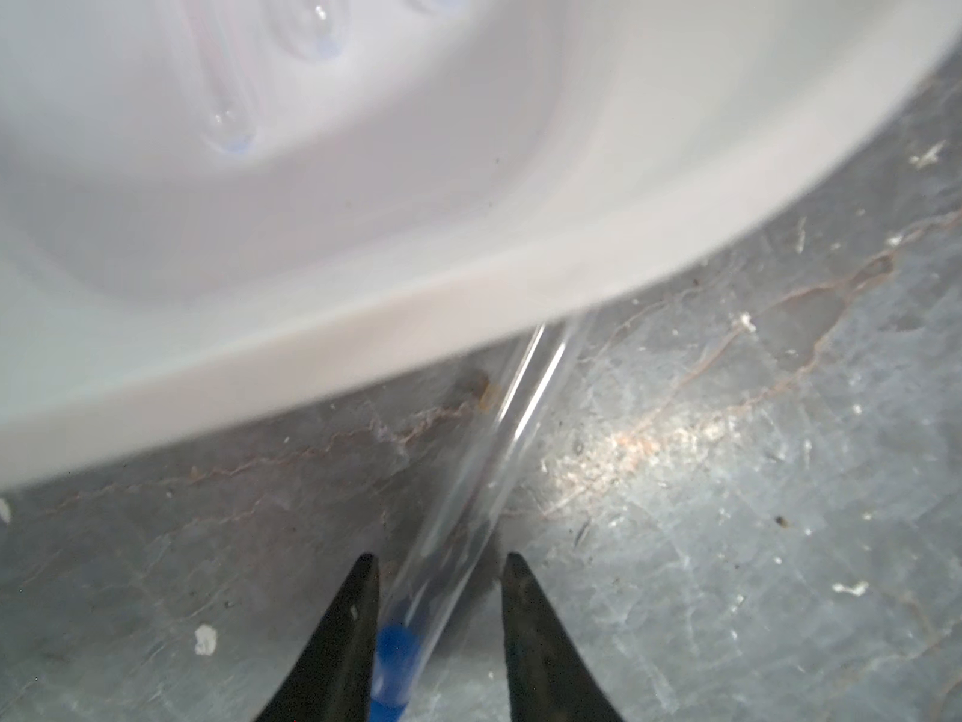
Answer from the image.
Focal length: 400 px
the test tube at (486,464) left or right of hand: right
up/down move to align with the test tube at (486,464) (tool frame) (mm; count up as positive): 21
the test tube at (486,464) distance from lens (mm): 98
